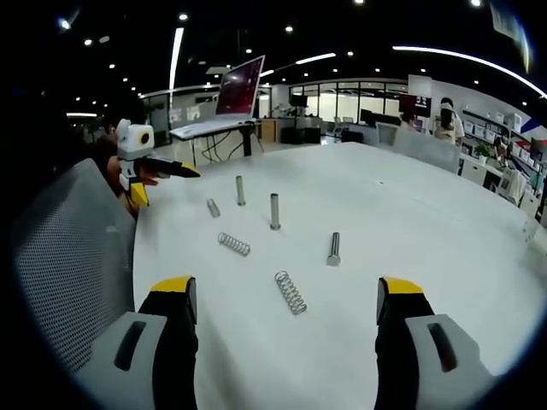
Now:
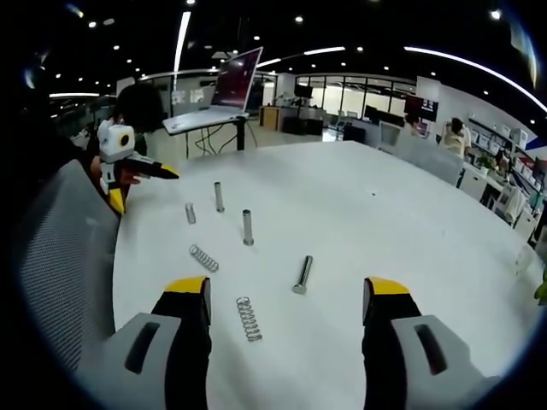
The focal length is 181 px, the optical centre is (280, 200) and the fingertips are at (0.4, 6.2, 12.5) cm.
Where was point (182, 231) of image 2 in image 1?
[206, 224]
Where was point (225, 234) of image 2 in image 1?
[250, 222]
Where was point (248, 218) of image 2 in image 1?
[275, 201]
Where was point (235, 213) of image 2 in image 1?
[257, 205]
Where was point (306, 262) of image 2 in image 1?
[334, 238]
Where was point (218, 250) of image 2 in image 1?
[247, 235]
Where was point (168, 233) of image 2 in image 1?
[192, 227]
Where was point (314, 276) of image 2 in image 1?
[342, 251]
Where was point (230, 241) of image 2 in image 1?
[257, 227]
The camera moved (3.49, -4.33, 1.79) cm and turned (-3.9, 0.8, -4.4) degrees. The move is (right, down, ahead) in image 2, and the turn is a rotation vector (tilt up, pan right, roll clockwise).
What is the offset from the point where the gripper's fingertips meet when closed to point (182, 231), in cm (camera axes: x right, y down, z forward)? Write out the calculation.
Match in image 1: (206, 224)
Lens distortion: too large to triangulate
Depth ≈ 28.0 cm
Right of the camera ≈ -17.2 cm
Down from the camera ≈ 5.5 cm
From the fingertips = (right, down, depth) - fingertips = (-17.2, 5.5, 28.0) - (0.4, 6.2, 12.5) = (-17.6, -0.7, 15.5) cm
If I closed now, would that point be between the fingertips? no
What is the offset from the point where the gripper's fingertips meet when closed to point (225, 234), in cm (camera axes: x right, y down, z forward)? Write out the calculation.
Match in image 1: (250, 222)
Lens distortion: small
With the camera's turn undone = (250, 222) rotated by (3.9, -0.8, 4.4) degrees = (246, 207)
Disparity in y = 207 - 234 = -27 px
Pixels from centre = 207 - 200 = 7 px
Depth = (focal length × move down - pixels from centre × move ahead) / disparity = (181 × (-4.33) - 7 × 1.79) / (-27) = (-783.73 - 12.53) / (-27) = -796.26 / (-27) = 29.5 cm
Right of the camera ≈ -9.5 cm
Down from the camera ≈ 5.8 cm
From the fingertips = (right, down, depth) - fingertips = (-9.5, 5.8, 29.5) - (0.4, 6.2, 12.5) = (-9.9, -0.4, 17.0) cm
If I closed now, would that point be between the fingertips? no
